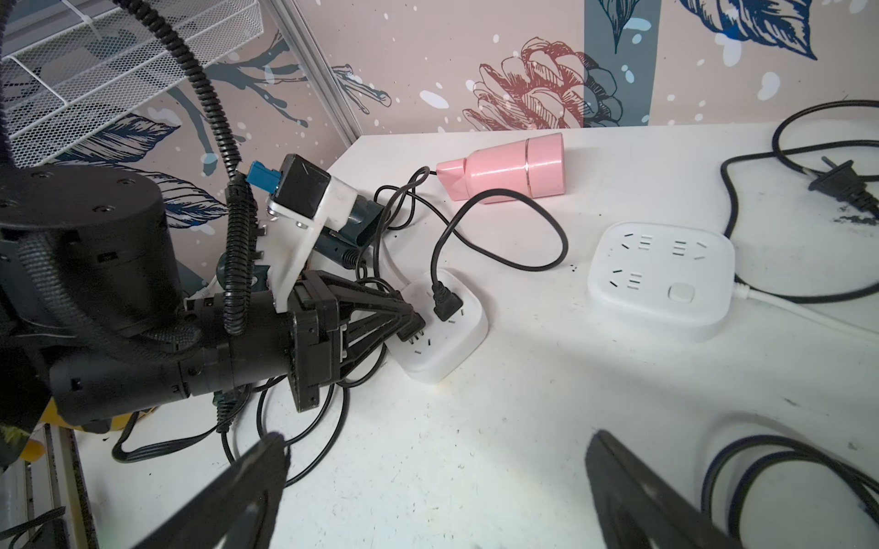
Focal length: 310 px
(1) Measured from the gripper fingertips, where does the white power strip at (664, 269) sit? Use cm and the camera axes x right, y down, z forward, and give x, y, z.
Solution: 18.9, -5.2, 16.2
(2) Tell me where the black plug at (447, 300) is, measured from the fingertips: x, y, z in cm, camera axes x right, y down, z forward.
Solution: 0.9, -2.4, 20.6
